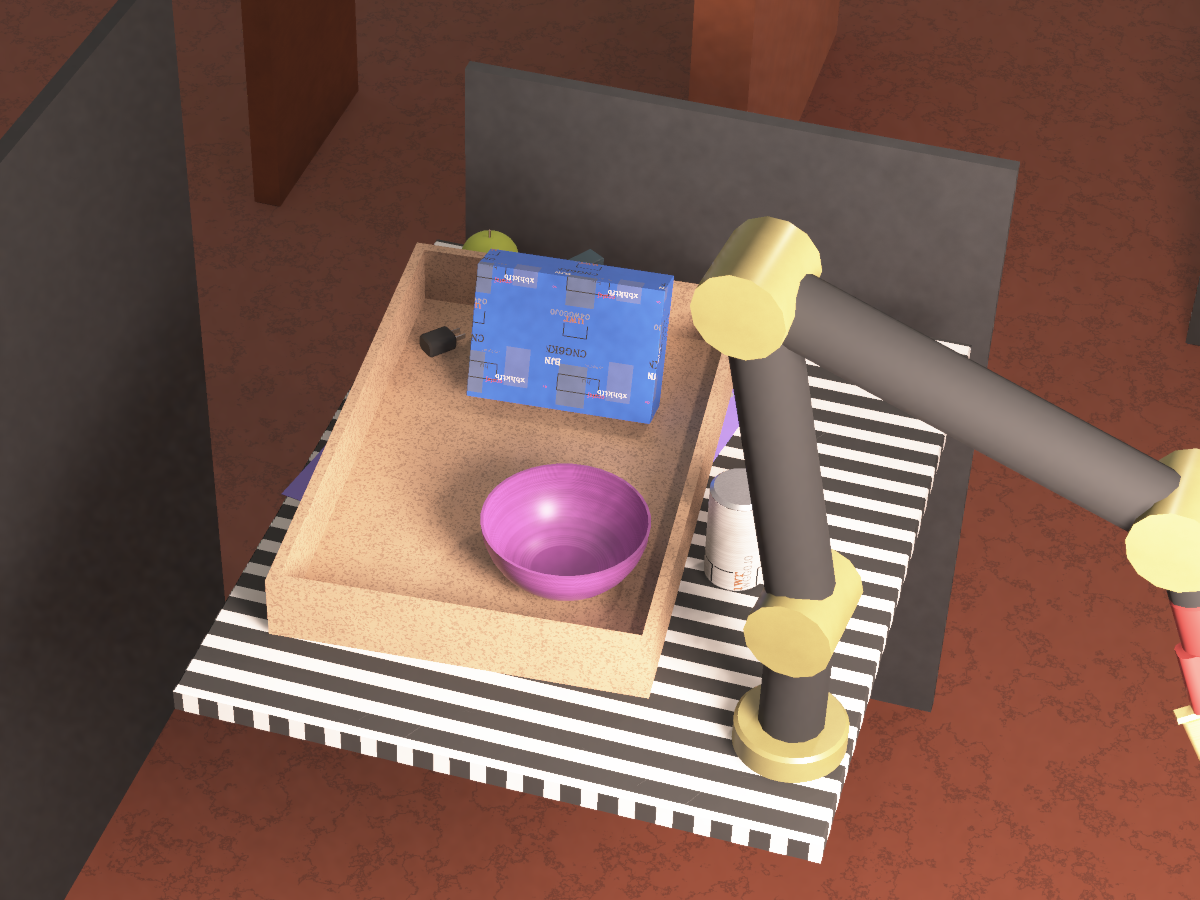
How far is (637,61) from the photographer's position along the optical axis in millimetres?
4989

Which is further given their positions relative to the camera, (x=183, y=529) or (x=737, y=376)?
(x=183, y=529)

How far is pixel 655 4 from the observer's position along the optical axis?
515.0 centimetres

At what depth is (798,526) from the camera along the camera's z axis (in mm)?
2384

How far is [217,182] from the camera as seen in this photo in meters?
4.64

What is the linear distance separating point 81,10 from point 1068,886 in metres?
2.70

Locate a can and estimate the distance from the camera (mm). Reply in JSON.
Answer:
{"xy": [731, 534], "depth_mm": 2711}

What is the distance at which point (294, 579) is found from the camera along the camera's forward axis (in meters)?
2.65

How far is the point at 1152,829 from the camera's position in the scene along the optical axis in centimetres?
354.7

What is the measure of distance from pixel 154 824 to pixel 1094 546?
1475mm

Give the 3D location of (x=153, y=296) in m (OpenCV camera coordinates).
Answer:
(-0.559, -0.192, 3.272)

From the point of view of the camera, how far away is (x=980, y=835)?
3530 millimetres

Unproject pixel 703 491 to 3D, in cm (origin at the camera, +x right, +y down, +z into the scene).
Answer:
(11.4, 4.6, 287.0)

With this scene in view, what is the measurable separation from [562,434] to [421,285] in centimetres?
29.0

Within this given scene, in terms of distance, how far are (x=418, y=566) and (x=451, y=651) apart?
0.15 meters

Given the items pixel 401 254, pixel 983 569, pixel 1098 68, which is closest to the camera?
pixel 983 569

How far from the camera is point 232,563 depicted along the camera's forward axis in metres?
3.90

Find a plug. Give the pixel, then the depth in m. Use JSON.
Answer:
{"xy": [440, 341], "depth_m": 3.039}

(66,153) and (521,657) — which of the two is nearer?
(521,657)
